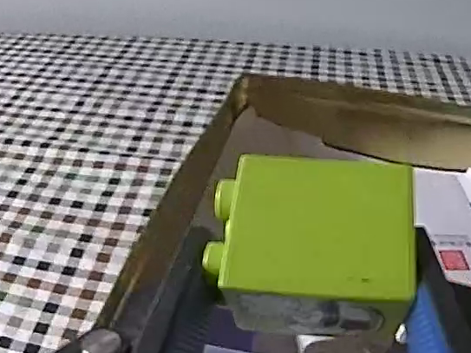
A person stands in front of the camera, facing it. Which of their hands, right or left, is farther from the green block at [317, 252]?
A: left B: right
Answer: B: right
Using clock directions with 12 straight ahead, is the green block at [317, 252] nearer 3 o'clock or 9 o'clock for someone behind the camera facing the same way?
A: 9 o'clock B: 3 o'clock
Answer: B: 3 o'clock
